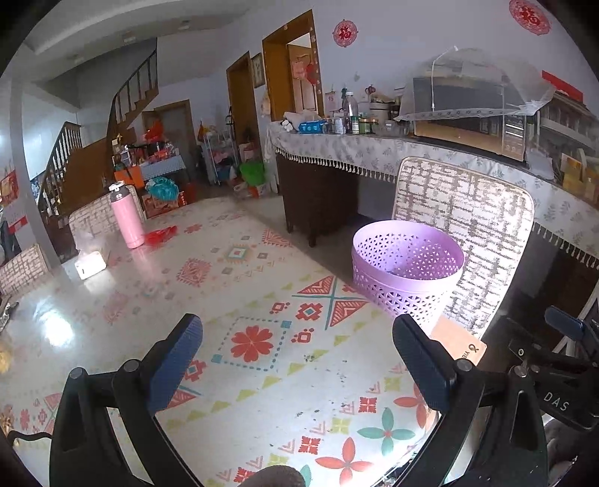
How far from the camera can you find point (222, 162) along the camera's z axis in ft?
12.424

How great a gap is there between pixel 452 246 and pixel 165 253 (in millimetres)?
618

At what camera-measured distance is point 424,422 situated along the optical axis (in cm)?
14.7

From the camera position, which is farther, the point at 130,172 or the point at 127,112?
the point at 127,112

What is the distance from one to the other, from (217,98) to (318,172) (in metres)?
3.817

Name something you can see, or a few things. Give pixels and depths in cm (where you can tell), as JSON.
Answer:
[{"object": "basket", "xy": [408, 262], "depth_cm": 48.3}, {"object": "white tissue box", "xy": [90, 263]}, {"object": "flower-patterned tablecloth", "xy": [262, 284], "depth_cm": 35.5}, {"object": "crumpled red wrapper", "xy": [161, 236], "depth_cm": 53.2}, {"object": "pink bottle", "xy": [127, 217], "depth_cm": 47.8}]

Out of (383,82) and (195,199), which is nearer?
(383,82)

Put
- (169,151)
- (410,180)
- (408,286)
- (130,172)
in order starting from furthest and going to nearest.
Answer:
(169,151), (130,172), (410,180), (408,286)

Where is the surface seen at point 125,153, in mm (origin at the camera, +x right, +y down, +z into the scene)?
(-2268, -1264, 2191)

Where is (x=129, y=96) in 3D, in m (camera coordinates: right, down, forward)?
(-3.489, -3.155, 2.982)

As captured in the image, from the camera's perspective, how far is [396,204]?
63.9 centimetres

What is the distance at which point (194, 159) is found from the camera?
13.648 ft

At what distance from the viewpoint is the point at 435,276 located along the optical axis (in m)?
0.428

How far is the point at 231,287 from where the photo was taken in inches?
14.04

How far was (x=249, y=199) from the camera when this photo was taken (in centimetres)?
304.6

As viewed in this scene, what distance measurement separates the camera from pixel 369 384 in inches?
7.75

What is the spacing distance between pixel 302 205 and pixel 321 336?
5.142 feet

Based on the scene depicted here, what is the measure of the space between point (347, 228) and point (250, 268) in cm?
174.4
